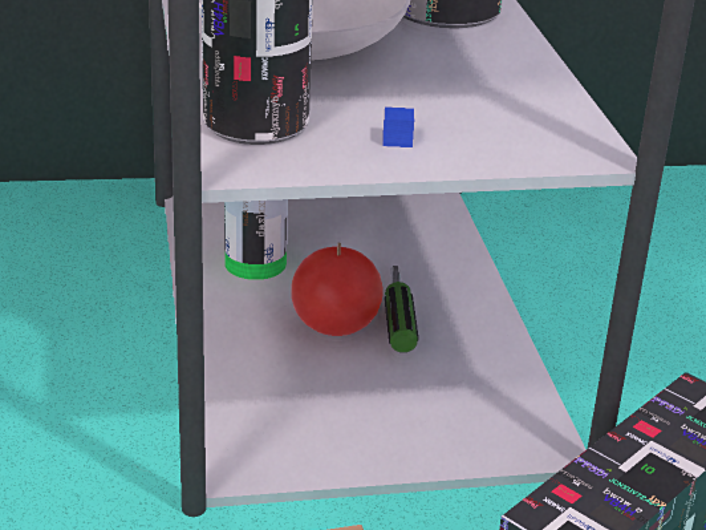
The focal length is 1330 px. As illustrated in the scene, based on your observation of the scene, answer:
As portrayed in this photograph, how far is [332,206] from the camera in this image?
1.216 m

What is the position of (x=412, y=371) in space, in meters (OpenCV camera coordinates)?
(0.044, 0.080, 1.003)

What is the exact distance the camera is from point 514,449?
0.929 m

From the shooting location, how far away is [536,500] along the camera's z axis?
0.795m

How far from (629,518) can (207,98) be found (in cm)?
35.4

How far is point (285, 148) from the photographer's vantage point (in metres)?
0.803

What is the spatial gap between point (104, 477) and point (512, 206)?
51.5 cm

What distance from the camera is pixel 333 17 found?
979mm

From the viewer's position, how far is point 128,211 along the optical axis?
1.207 metres

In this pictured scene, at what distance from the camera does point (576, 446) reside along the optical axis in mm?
935

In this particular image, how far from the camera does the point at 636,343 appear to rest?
3.487 ft

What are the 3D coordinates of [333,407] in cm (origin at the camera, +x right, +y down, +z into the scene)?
(-1.4, 10.3, 96.0)

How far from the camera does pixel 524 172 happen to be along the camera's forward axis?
79.0cm

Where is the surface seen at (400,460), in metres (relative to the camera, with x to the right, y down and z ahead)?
(0.032, 0.134, 0.913)
